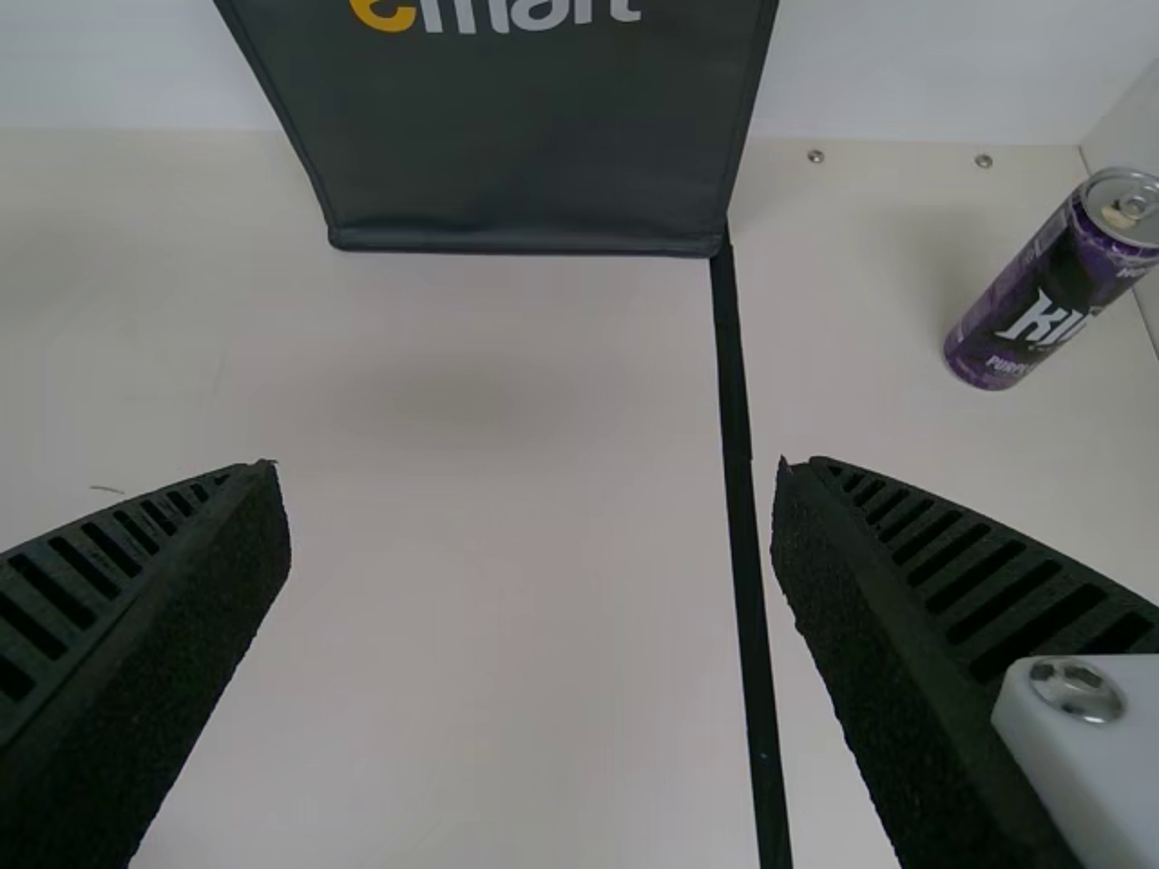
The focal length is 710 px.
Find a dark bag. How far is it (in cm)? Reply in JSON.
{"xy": [453, 125], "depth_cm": 43.6}
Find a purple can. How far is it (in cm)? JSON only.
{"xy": [1096, 245], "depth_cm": 36.8}
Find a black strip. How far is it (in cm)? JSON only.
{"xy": [770, 806], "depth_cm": 38.2}
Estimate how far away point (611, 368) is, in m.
0.50
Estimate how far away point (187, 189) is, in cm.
56.0
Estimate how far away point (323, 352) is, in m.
0.50
